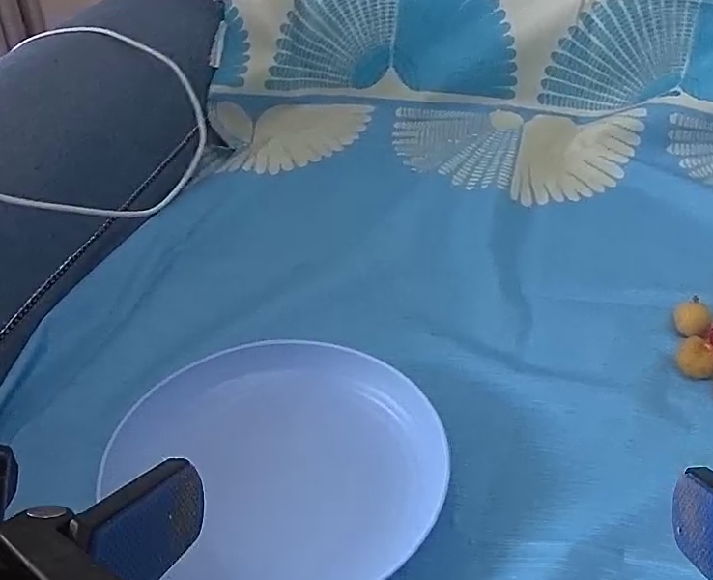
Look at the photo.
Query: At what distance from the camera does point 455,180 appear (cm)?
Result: Point 455,180 sits 63.1 cm from the camera.
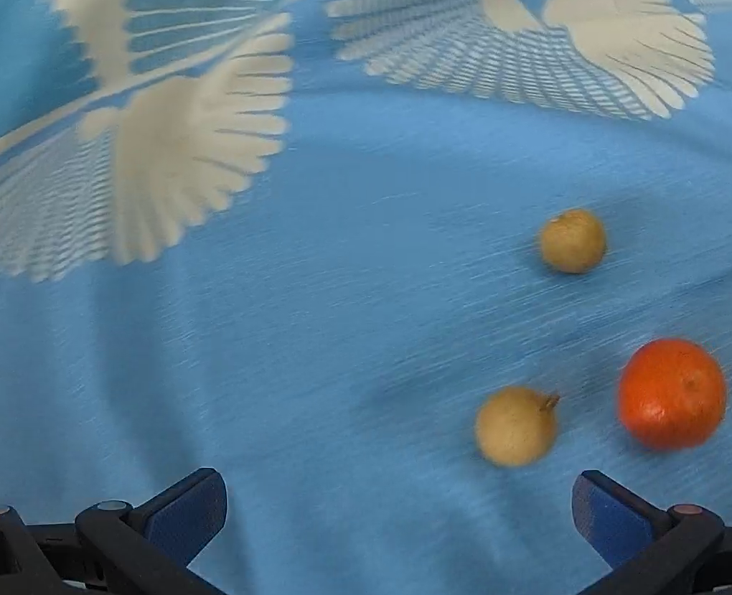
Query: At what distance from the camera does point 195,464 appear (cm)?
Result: Point 195,464 sits 18.1 cm from the camera.
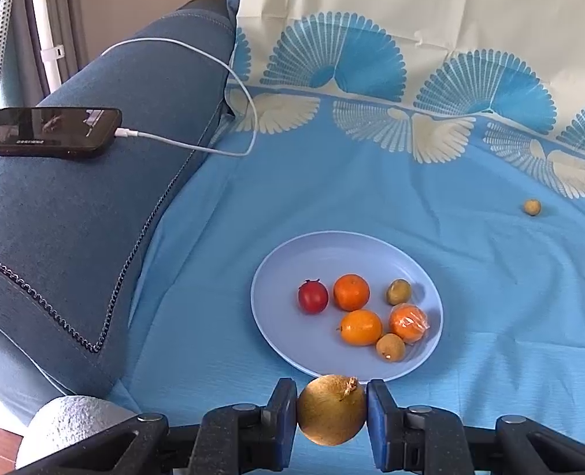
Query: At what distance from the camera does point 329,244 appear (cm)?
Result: Point 329,244 sits 49.1 cm from the camera.
